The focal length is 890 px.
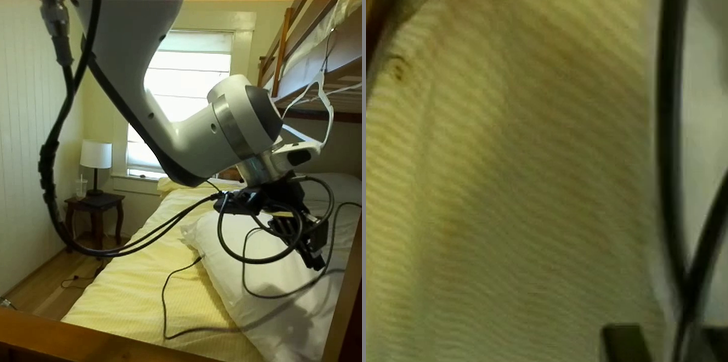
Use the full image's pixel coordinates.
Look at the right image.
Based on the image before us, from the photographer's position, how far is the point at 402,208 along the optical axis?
54.4cm

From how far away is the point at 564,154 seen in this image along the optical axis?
0.47 metres

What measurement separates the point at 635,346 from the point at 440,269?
0.42 m

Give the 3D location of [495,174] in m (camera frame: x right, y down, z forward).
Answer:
(-0.029, -0.003, 0.497)

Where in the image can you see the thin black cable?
[668,96]

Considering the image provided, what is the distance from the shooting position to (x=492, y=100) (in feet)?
1.53

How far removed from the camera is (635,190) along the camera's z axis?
470 millimetres

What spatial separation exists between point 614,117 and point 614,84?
0.02m

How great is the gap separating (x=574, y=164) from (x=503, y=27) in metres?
0.08

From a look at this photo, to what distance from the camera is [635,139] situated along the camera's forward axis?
450mm

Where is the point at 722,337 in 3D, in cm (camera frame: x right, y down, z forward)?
(3.2, 2.8, 16.0)

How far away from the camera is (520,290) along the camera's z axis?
0.55 m

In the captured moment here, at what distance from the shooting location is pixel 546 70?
0.44 m

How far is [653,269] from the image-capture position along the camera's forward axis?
1.638 feet
